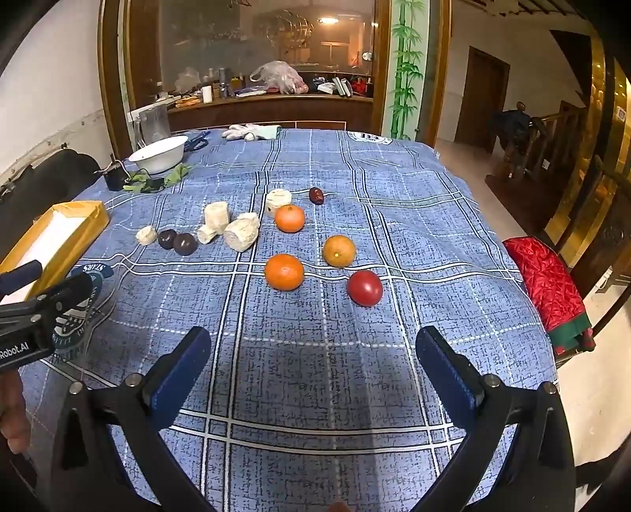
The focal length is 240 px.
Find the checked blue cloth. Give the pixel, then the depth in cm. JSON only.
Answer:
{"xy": [355, 373], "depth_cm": 16.3}

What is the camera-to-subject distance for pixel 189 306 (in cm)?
20.5

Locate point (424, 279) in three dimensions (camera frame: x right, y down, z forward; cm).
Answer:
(11.5, 1.9, 23.0)

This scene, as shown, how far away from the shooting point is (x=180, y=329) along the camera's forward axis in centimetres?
18.6

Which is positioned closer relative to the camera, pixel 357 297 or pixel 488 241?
pixel 357 297

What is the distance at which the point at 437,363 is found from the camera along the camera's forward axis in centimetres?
7.8

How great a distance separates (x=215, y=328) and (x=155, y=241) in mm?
173

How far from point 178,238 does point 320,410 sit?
0.230 metres

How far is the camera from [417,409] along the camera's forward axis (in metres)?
0.138

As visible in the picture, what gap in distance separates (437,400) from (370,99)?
0.989m

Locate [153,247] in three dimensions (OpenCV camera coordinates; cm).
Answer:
(-20.3, -1.7, 26.4)

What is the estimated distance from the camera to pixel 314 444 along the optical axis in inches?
4.94

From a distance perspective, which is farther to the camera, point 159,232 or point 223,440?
point 159,232

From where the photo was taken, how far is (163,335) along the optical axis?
0.585 feet

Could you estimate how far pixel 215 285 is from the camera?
225 millimetres

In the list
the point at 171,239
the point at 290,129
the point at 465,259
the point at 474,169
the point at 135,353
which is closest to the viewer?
the point at 135,353

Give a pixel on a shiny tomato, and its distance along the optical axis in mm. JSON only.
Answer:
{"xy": [364, 288], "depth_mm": 200}

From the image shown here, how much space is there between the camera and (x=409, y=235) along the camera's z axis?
264 mm

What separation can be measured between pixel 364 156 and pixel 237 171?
260 mm
